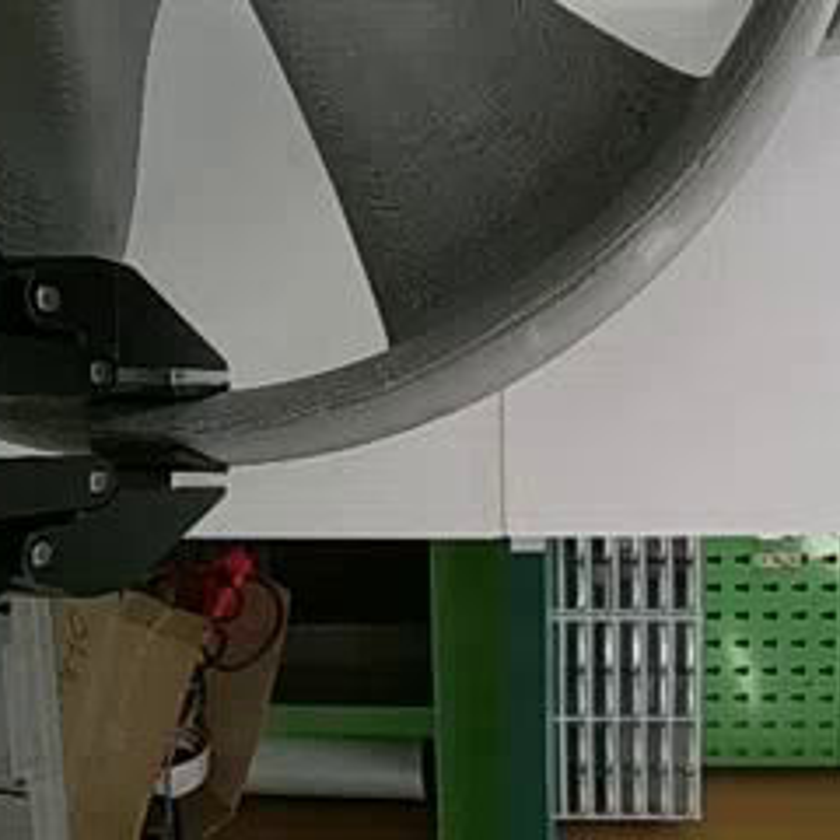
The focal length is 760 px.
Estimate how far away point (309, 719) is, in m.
1.221
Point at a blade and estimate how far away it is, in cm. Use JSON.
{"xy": [491, 113], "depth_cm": 15.7}
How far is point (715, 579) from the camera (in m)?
1.298
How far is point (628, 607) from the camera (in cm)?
116.3
